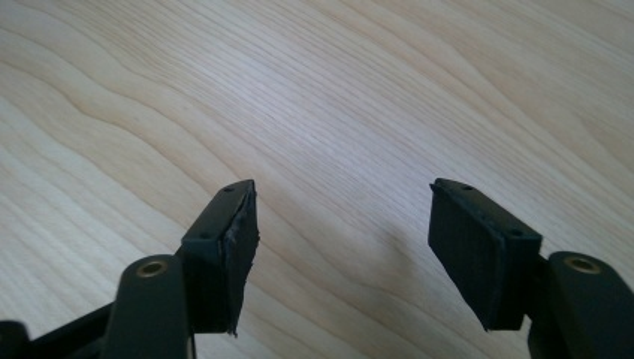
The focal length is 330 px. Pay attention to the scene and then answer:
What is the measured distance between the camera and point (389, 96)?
0.14 m

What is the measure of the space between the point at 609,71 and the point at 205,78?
7.09 inches

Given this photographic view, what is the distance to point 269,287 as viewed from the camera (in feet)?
0.38

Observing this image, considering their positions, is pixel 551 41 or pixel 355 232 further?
pixel 551 41

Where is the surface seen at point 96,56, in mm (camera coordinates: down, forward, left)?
(-57, 151, 103)

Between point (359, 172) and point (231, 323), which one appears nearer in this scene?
point (231, 323)

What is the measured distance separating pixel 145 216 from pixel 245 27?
9.7 cm

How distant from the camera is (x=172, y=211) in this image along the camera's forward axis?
126 millimetres

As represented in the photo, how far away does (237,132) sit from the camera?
136 mm

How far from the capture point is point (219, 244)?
6.6 cm

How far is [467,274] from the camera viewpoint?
0.250 feet

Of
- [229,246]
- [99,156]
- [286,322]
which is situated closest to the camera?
[229,246]

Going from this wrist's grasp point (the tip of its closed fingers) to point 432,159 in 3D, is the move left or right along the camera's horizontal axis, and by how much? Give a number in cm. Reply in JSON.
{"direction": "right", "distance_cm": 3.8}

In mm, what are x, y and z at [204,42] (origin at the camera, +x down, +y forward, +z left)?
(-64, 152, 53)

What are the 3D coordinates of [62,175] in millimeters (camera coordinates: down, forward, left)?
(-1, 132, 104)

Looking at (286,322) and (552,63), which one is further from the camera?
(552,63)

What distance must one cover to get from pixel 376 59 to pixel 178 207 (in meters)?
0.11

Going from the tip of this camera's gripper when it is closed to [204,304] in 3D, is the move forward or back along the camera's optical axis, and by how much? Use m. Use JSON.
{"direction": "back", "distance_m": 0.044}

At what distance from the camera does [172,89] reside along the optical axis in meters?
0.14

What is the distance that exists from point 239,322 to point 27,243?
0.09 m

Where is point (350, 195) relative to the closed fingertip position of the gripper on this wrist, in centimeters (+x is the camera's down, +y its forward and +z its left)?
(0.0, 1.4, -0.4)

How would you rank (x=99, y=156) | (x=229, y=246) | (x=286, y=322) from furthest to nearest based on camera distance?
(x=99, y=156) > (x=286, y=322) > (x=229, y=246)

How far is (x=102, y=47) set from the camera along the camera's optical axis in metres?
0.15

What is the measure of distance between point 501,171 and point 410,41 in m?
0.07

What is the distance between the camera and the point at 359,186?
0.420 feet

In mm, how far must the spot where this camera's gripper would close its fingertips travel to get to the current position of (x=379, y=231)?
22
